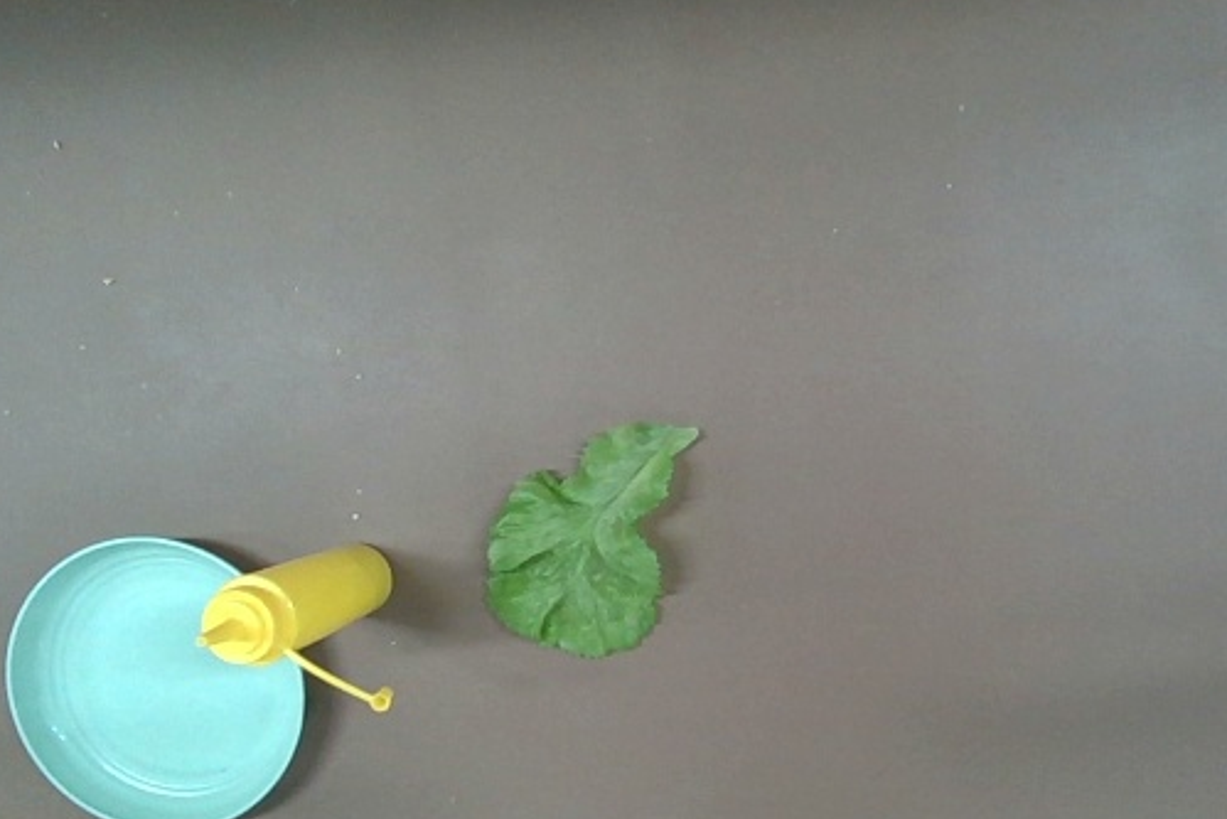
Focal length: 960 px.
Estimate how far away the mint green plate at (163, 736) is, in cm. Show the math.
Physical span ≈ 19.8 cm
Edge pixels: (69, 560), (231, 818)
Span in the image = √((231 - 69)² + (818 - 560)²) = 305 px
Depth = focal length × physical span / span in the image = 960 × 19.8 / 305 = 62.3 cm
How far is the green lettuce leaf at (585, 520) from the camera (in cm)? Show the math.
Physical span ≈ 13.8 cm
Edge pixels: (557, 645), (605, 433)
Span in the image = √((605 - 557)² + (645 - 433)²) = 217 px
Depth = focal length × physical span / span in the image = 960 × 13.8 / 217 = 61.1 cm
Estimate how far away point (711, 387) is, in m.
0.594
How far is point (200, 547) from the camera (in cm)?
62.5
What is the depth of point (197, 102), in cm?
58.8
